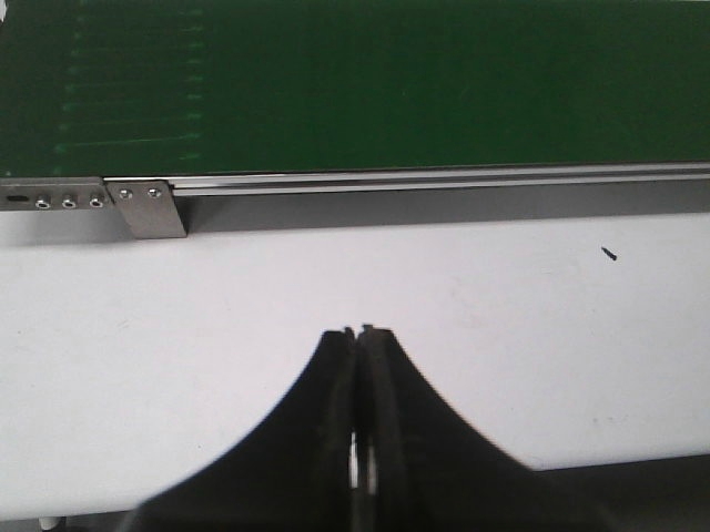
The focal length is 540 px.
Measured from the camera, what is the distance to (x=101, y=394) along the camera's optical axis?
0.322 meters

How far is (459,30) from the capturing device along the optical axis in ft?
1.285

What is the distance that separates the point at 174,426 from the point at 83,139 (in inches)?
6.93

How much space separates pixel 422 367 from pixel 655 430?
0.148m

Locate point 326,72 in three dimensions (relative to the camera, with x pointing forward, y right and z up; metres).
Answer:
(0.363, -0.019, 0.113)

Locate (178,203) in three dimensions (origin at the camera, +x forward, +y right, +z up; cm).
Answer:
(37.1, -12.1, 2.6)

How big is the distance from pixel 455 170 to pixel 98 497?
275 millimetres

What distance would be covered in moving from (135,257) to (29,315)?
70 millimetres

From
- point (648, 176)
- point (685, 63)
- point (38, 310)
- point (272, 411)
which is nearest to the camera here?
point (272, 411)

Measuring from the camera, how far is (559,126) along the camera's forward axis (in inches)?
14.16

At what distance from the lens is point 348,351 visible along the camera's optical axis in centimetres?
11.0

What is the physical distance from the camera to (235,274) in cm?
36.4

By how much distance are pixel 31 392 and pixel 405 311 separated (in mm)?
230

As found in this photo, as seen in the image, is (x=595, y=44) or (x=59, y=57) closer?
(x=59, y=57)

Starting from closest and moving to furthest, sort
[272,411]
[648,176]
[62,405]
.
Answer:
[272,411], [62,405], [648,176]

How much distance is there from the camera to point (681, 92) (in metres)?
0.384

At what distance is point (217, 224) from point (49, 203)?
4.09 inches

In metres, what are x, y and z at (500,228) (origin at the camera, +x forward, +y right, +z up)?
(0.399, 0.106, 0.009)

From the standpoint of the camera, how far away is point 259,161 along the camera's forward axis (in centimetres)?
32.6

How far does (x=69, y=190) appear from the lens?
1.010 feet

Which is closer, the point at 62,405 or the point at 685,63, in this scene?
the point at 62,405

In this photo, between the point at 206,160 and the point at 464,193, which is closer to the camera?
the point at 206,160

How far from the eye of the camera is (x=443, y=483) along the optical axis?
0.064 m
